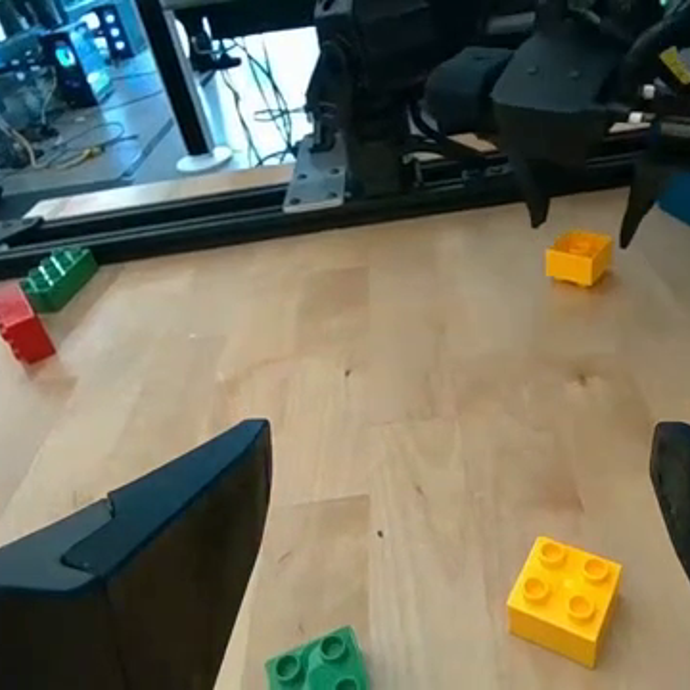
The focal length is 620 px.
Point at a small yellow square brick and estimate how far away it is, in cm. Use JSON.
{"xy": [566, 589], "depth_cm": 21.7}
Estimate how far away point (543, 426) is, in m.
0.31
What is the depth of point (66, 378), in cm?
39.8
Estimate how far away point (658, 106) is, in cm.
29.6
